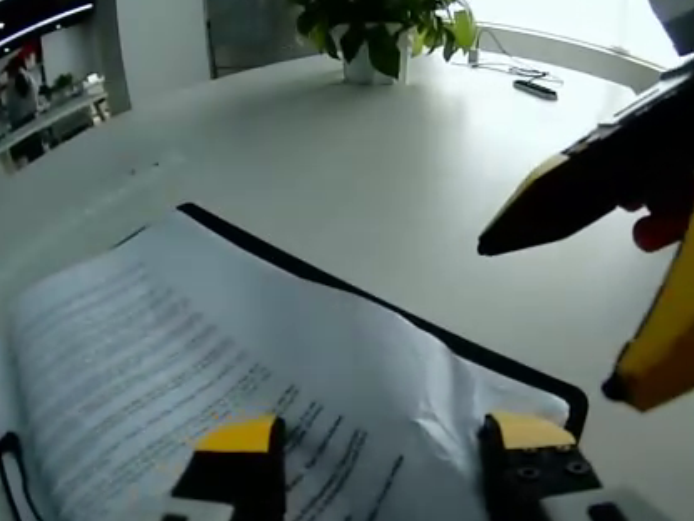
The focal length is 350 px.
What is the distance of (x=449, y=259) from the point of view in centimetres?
20.5

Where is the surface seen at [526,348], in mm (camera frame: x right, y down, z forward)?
(85, 43, 150)

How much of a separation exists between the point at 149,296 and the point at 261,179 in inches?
6.35

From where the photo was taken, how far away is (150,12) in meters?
1.769

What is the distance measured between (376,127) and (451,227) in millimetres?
225

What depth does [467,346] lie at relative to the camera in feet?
0.508

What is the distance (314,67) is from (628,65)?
175.2cm

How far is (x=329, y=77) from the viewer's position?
2.378ft

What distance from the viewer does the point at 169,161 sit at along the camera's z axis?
38.0 cm

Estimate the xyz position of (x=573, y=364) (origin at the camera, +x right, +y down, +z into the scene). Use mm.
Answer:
(107, 51, 138)

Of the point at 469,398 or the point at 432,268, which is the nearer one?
the point at 469,398

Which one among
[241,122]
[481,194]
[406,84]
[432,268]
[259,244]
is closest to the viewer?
[432,268]

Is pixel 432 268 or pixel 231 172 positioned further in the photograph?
pixel 231 172

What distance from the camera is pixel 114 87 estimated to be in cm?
204.6

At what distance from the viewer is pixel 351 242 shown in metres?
0.224

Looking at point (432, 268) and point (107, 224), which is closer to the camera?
point (432, 268)

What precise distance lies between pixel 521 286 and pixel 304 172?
21.2 centimetres

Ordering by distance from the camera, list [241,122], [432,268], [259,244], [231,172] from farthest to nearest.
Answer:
1. [241,122]
2. [231,172]
3. [259,244]
4. [432,268]

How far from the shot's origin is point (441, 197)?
26.3 centimetres

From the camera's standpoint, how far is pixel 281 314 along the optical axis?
16.9cm

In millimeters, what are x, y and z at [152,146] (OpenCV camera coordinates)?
(-289, -164, 442)

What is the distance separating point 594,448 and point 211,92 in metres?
0.895

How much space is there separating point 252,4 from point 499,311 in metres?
3.257
